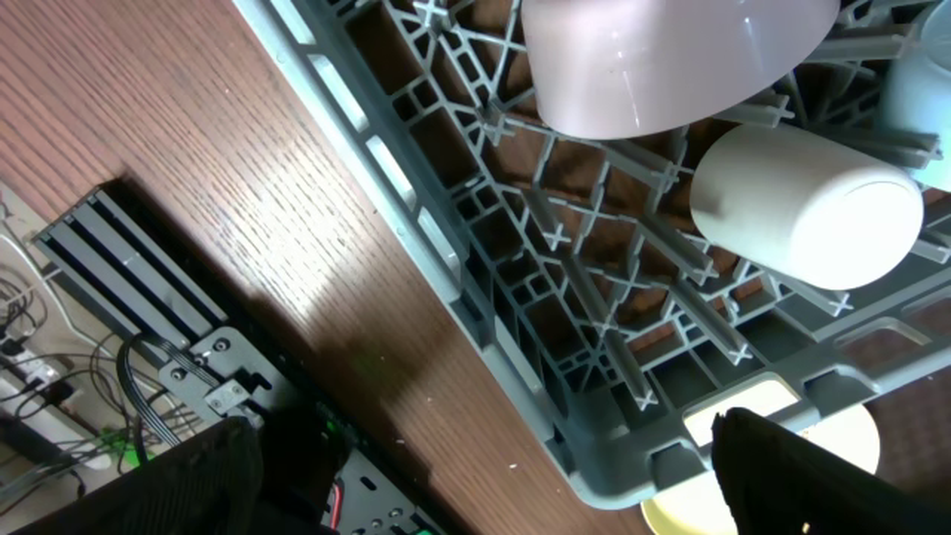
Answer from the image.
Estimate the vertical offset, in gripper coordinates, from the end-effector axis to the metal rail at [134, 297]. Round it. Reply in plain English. Shift 8 centimeters down.
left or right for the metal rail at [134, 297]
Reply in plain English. Left, as far as I can tell.
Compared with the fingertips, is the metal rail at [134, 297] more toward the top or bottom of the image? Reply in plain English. The metal rail at [134, 297] is nearer the top of the image than the fingertips.
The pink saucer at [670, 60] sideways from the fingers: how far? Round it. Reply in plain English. Looks like 6 centimeters right.
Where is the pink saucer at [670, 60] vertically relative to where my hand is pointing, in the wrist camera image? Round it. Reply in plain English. Go 6 centimeters up.
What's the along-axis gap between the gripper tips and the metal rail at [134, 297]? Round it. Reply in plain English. The metal rail at [134, 297]: 19 centimeters.
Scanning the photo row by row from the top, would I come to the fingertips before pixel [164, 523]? Yes.
